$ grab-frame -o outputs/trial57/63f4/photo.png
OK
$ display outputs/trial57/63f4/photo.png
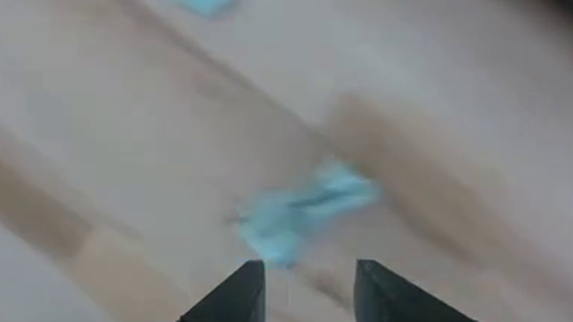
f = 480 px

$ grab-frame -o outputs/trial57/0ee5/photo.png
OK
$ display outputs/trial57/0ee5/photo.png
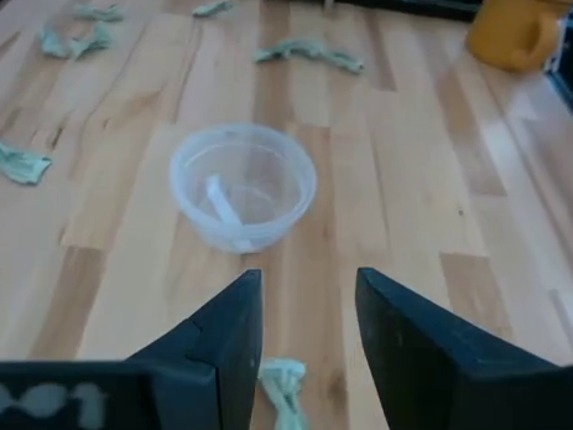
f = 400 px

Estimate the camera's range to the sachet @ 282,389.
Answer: around 25.2cm
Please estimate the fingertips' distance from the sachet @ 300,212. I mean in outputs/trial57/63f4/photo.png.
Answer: around 9.7cm
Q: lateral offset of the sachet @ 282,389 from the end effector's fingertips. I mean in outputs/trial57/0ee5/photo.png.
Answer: left: 0.7cm
